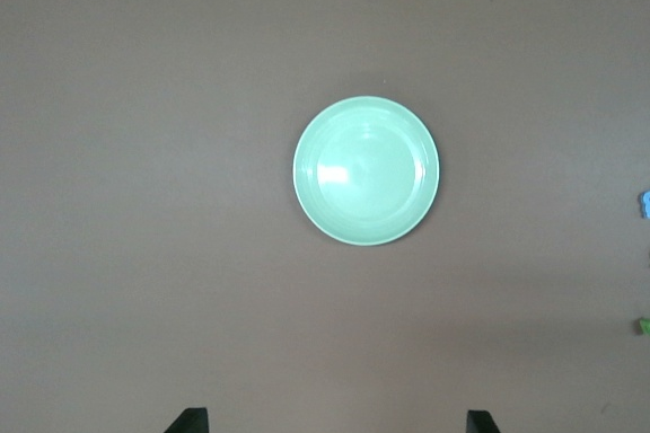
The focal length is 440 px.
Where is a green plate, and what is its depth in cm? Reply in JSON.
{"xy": [367, 158], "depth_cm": 61.3}
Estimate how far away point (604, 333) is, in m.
0.631
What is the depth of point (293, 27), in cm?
59.8
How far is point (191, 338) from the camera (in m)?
0.664
